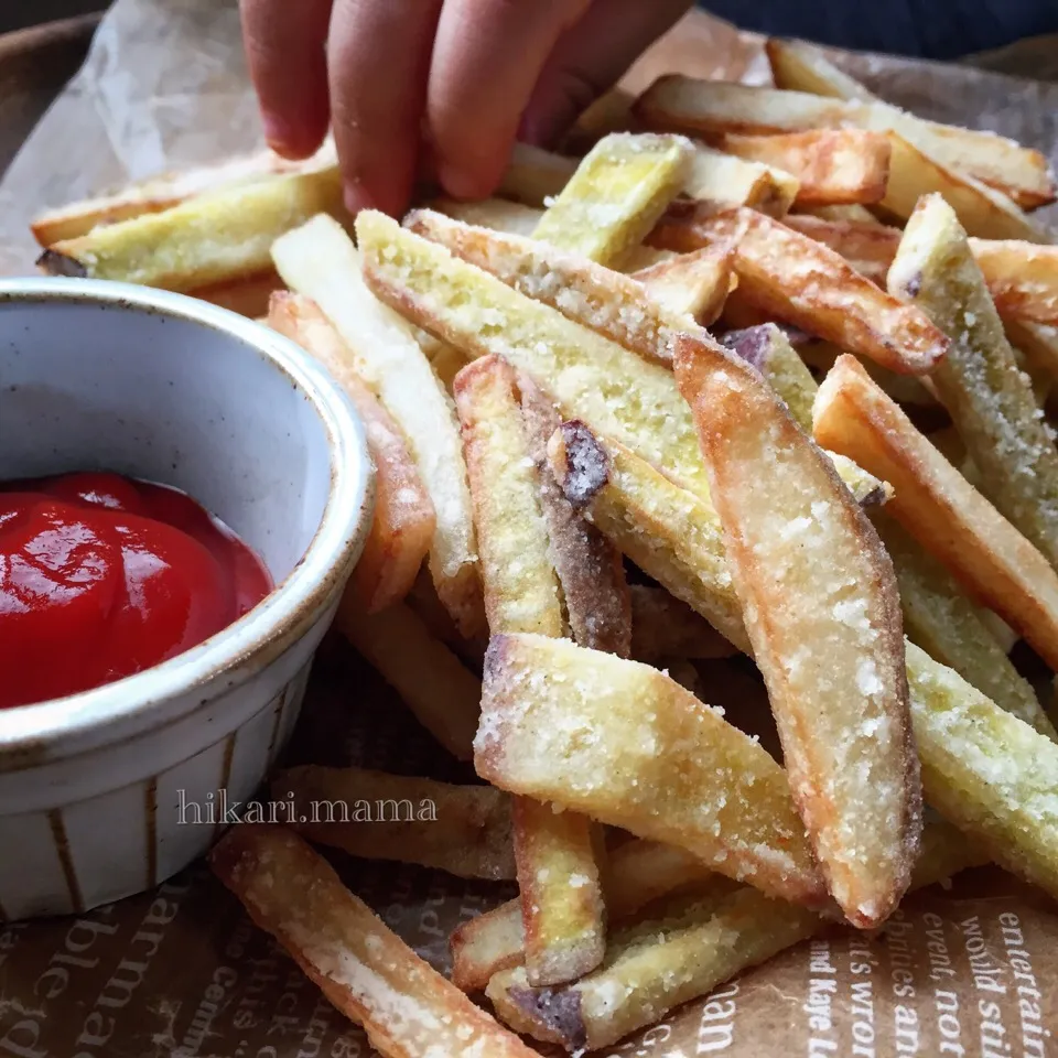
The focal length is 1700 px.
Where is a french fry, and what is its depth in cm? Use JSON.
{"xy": [530, 612], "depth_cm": 20.1}
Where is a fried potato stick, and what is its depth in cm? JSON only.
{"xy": [817, 632], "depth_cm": 18.7}
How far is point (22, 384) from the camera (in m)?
0.237
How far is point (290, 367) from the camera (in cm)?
22.5
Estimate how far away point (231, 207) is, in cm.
25.8
